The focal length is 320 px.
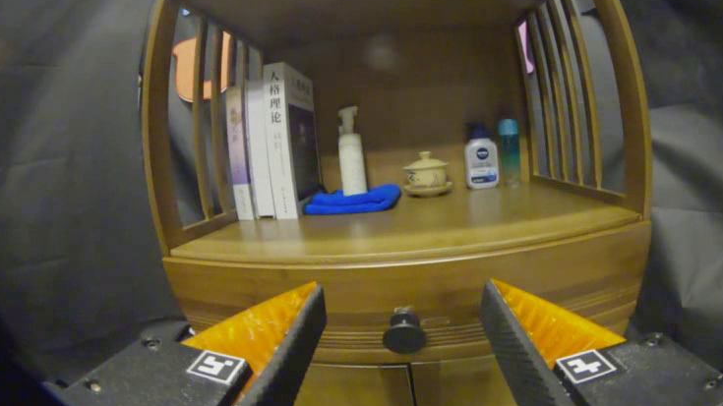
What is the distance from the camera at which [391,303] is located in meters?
0.296

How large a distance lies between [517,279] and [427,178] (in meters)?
0.335

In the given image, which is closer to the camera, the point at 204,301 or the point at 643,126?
the point at 643,126

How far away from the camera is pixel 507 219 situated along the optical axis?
1.196 ft

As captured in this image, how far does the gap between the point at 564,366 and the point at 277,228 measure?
0.424 metres

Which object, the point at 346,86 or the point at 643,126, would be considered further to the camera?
the point at 346,86

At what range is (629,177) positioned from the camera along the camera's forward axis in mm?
271

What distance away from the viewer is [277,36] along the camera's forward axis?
21.16 inches

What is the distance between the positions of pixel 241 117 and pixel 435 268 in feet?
1.348

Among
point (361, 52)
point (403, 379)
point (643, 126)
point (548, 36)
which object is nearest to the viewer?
point (643, 126)

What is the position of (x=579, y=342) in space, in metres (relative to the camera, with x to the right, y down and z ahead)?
(0.069, 0.059, 0.078)

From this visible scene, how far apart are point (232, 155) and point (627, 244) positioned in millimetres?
577

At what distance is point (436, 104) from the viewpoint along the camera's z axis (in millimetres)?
616

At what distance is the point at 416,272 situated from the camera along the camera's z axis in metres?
0.287

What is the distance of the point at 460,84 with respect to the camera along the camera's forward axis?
1.962ft

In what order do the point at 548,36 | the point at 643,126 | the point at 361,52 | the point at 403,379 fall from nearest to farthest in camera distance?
the point at 643,126 → the point at 403,379 → the point at 548,36 → the point at 361,52

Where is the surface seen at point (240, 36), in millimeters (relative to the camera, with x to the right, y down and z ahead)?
(-249, -349, 496)

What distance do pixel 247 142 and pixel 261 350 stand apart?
46.9cm

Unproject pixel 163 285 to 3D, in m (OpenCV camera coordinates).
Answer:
(-0.801, 0.407, 1.040)

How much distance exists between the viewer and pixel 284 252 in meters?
0.331

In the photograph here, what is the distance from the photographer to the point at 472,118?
61.0cm

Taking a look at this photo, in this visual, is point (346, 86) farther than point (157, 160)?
Yes

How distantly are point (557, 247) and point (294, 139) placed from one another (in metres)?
0.437
